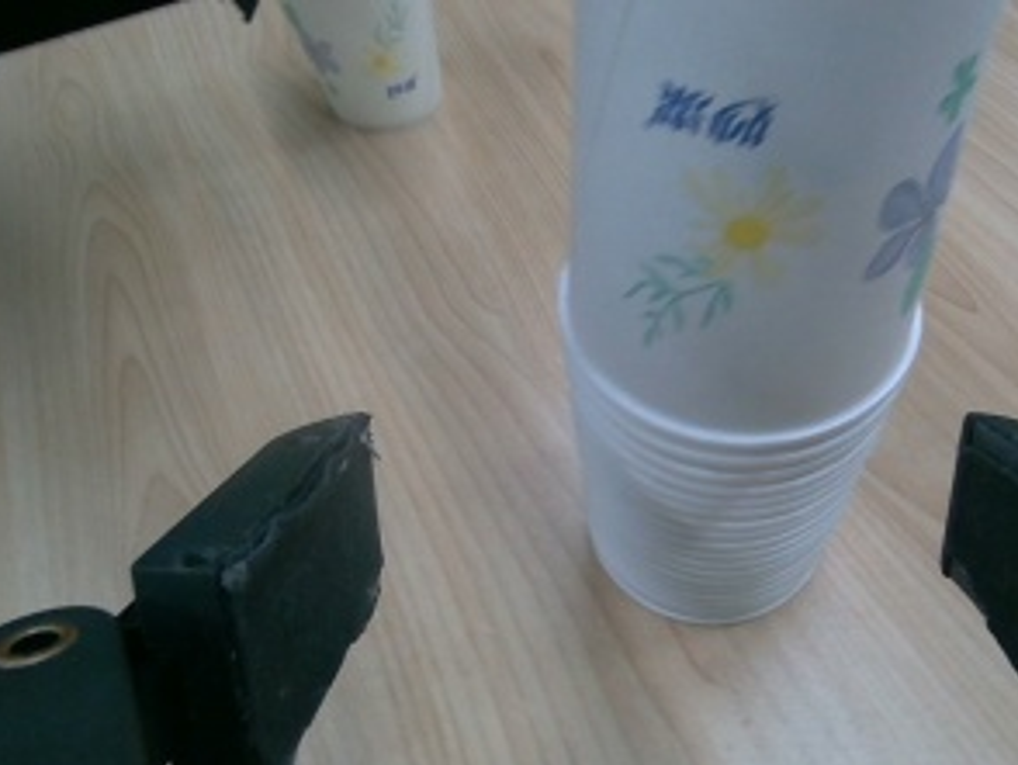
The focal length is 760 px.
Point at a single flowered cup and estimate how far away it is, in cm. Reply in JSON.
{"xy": [372, 60], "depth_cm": 32.2}
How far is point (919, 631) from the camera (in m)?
0.213
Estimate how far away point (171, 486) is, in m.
0.252
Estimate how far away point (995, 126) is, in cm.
33.4
